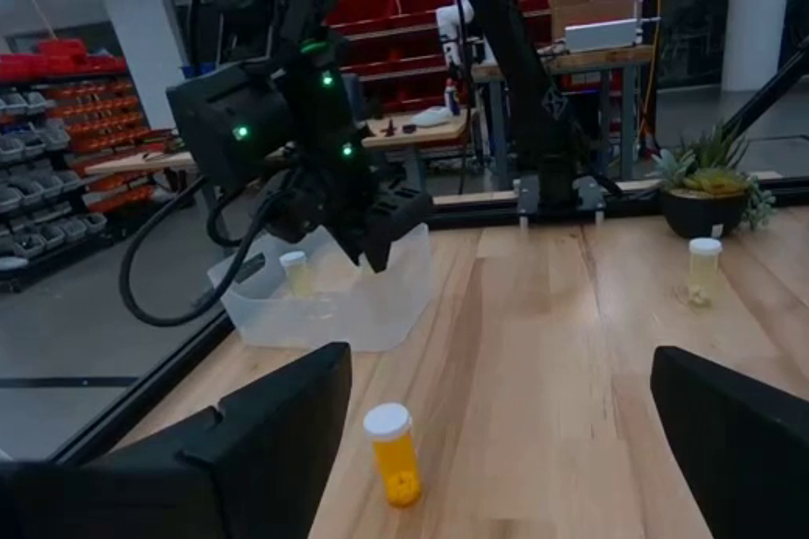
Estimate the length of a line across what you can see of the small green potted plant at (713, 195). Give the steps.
Real size ≈ 12.2 cm
Endpoints: (690, 143), (730, 231)
Size in pixels = √((730 − 690)² + (231 − 143)²) = 97 px
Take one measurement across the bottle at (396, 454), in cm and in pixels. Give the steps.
Real size ≈ 2.2 cm
Endpoints: (376, 461), (413, 449)
Size in pixels = √((413 − 376)² + (461 − 449)²) = 39 px
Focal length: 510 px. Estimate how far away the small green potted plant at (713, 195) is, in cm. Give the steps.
Distance from the camera = focal length × real size ÷ size in pixels = 510 × 12.2 ÷ 97 = 64.1 cm
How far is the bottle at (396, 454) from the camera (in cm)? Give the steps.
Distance from the camera = focal length × real size ÷ size in pixels = 510 × 2.2 ÷ 39 = 28.8 cm
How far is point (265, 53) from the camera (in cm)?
35.7
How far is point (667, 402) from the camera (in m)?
0.101
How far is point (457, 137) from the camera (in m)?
2.097
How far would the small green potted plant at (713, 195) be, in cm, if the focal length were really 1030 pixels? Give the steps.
Distance from the camera = focal length × real size ÷ size in pixels = 1030 × 12.2 ÷ 97 = 129.5 cm
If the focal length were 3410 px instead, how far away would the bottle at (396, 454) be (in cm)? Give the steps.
Distance from the camera = focal length × real size ÷ size in pixels = 3410 × 2.2 ÷ 39 = 192.4 cm
